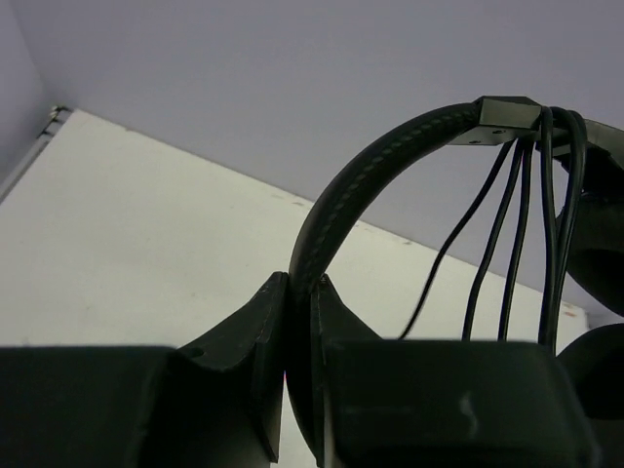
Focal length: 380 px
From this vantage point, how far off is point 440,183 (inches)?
23.8 in

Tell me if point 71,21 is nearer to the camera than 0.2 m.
No

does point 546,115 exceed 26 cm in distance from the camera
No

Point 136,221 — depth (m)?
0.606 m

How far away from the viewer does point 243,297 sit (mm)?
610 mm

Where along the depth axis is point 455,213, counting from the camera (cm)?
65.6 cm

